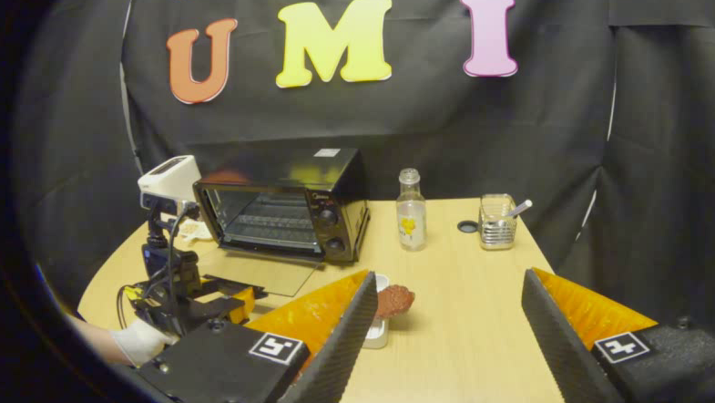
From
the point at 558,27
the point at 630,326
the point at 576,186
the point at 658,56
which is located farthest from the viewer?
the point at 576,186

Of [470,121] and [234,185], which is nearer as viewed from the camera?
[234,185]

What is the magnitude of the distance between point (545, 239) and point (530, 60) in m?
0.733

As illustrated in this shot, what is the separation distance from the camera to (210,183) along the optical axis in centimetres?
57.9

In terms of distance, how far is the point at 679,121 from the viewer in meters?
0.339

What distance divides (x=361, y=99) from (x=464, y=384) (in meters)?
0.810

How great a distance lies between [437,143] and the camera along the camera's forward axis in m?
0.821

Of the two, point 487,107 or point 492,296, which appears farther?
point 487,107

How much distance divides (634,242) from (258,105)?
1.280m

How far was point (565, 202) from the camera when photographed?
0.822 meters

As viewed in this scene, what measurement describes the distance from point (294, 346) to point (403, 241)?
547 mm

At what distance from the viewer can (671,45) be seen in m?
0.277

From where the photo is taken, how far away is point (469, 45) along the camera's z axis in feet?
2.166

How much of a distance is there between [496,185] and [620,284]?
599mm

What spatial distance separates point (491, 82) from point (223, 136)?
89.4 centimetres

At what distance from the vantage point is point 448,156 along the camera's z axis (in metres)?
0.833

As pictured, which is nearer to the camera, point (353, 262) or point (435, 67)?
point (353, 262)

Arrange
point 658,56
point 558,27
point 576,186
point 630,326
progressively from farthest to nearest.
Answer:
point 576,186, point 558,27, point 658,56, point 630,326

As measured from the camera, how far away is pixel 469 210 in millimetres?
725

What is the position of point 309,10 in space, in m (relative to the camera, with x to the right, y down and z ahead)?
(-0.199, -0.634, 0.706)

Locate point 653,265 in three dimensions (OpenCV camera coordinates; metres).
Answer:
(0.791, 0.259, 0.480)

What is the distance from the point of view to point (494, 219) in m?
0.546

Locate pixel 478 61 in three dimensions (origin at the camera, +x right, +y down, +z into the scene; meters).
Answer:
(0.322, -0.446, 0.674)
